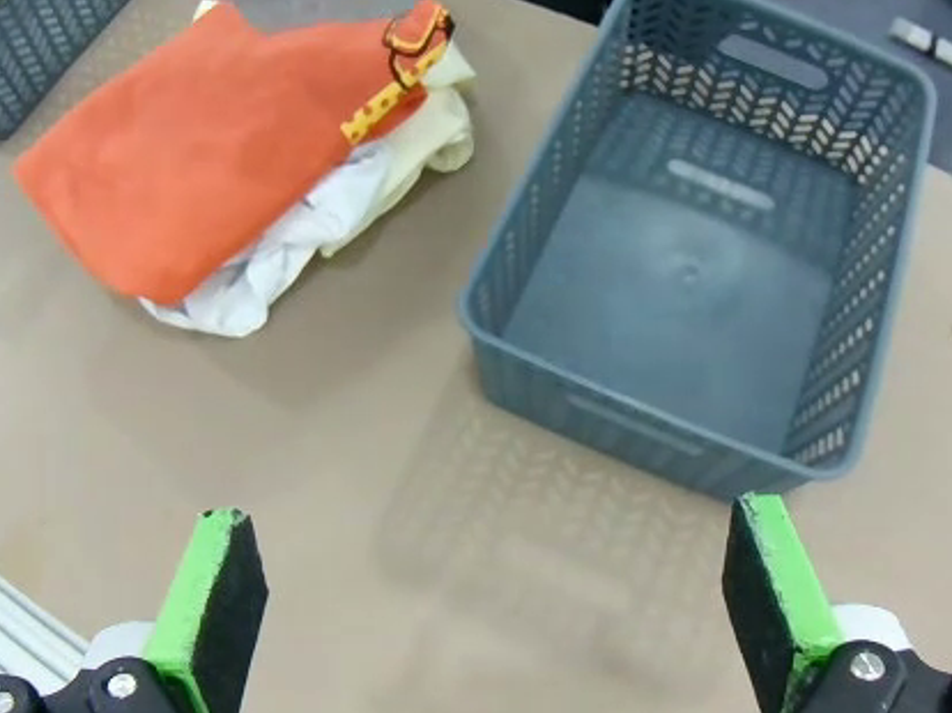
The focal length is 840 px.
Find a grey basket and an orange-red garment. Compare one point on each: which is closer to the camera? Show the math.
Grey basket: at (679, 297), depth ≈ 56.8 cm
Orange-red garment: at (198, 146), depth ≈ 49.2 cm
Compare the depths: 49.2 < 56.8
Closer: orange-red garment
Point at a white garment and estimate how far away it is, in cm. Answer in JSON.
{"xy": [231, 302], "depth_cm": 52.8}
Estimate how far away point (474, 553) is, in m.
0.494
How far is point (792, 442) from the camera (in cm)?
51.4
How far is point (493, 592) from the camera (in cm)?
48.5
